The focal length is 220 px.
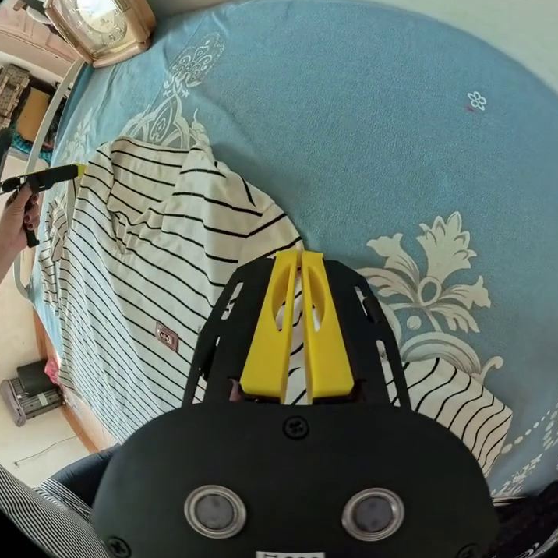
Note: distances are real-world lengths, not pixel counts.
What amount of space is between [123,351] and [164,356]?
4.23 inches

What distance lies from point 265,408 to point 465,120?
0.25 metres

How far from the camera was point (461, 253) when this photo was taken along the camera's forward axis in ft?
0.46

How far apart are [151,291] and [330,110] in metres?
0.28

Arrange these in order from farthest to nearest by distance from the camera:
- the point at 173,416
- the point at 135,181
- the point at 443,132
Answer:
the point at 135,181 → the point at 443,132 → the point at 173,416

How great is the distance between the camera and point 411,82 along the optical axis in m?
0.13

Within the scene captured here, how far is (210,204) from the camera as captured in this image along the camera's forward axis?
193 millimetres

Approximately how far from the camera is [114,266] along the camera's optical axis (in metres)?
0.27

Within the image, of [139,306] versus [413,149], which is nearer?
[413,149]

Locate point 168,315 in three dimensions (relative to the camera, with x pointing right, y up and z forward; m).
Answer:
(-0.130, -0.044, 0.239)

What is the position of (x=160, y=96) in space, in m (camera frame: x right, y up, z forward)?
(-0.189, 0.267, 0.230)

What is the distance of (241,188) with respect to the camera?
0.19m

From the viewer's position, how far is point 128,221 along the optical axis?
0.25m

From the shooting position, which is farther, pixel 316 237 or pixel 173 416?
pixel 316 237

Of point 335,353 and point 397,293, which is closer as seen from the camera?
point 335,353

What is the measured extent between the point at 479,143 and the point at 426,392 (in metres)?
0.24

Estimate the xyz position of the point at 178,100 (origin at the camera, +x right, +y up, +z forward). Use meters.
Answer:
(-0.142, 0.233, 0.217)

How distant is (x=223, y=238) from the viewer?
19.8 centimetres

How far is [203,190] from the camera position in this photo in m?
0.19

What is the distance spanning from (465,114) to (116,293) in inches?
18.53

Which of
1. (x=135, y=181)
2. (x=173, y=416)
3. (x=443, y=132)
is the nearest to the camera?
(x=173, y=416)

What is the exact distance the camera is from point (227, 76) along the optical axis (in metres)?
0.19

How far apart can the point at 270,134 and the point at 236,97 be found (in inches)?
2.91
